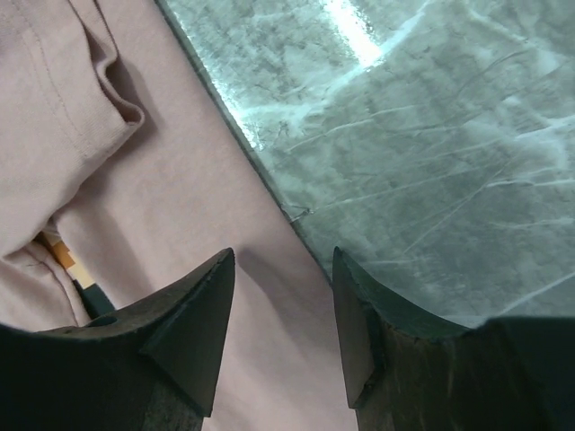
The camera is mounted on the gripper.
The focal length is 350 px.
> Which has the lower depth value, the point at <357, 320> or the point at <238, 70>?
point at <357, 320>
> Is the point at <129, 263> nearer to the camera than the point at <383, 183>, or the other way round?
point at <383, 183>
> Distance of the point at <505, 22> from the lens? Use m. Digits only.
0.11
